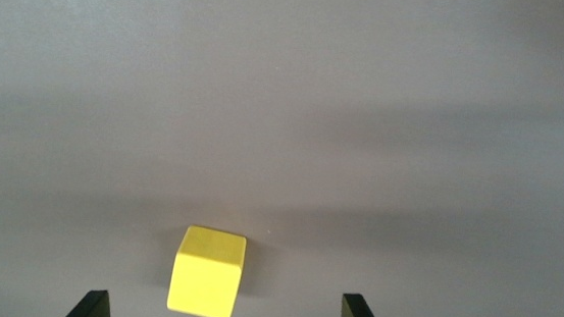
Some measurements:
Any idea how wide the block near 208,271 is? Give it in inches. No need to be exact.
Something like 2 inches.
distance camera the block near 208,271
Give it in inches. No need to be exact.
Roughly 11 inches from the viewpoint.
